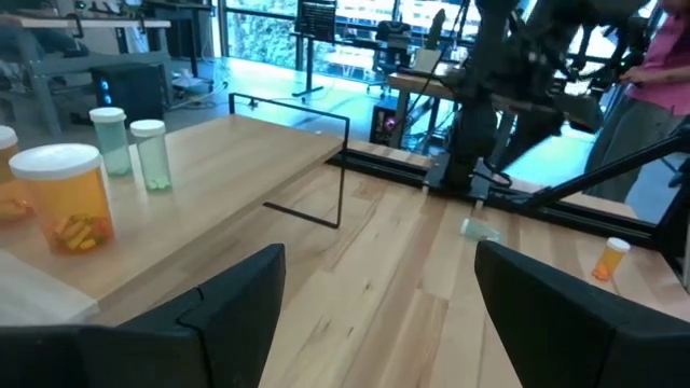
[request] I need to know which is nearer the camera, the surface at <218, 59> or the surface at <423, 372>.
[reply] The surface at <423, 372>.
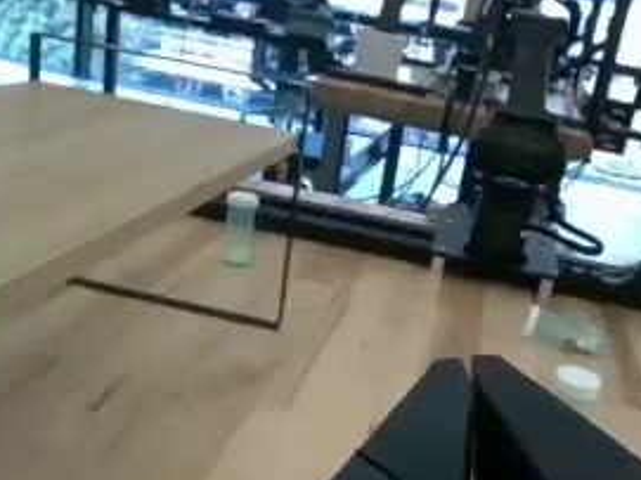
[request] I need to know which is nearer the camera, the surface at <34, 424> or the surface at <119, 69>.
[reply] The surface at <34, 424>.
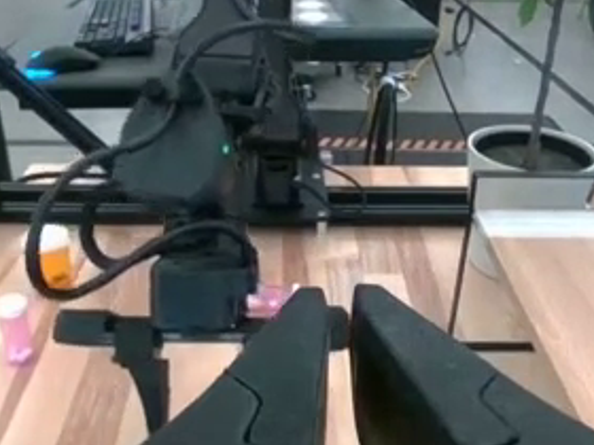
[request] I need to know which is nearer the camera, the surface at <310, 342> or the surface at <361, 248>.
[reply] The surface at <310, 342>.
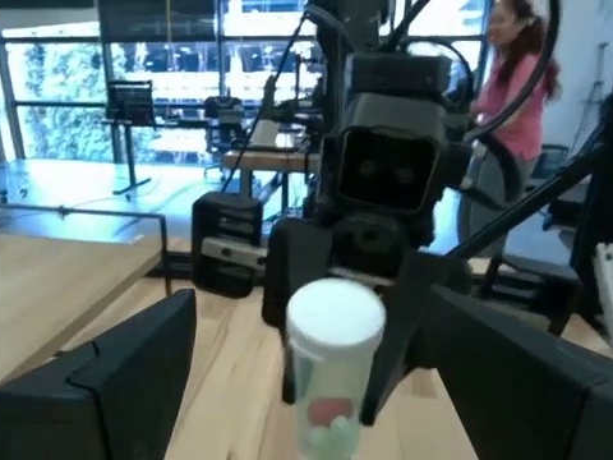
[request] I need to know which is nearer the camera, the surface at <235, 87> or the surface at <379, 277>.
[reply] The surface at <379, 277>.
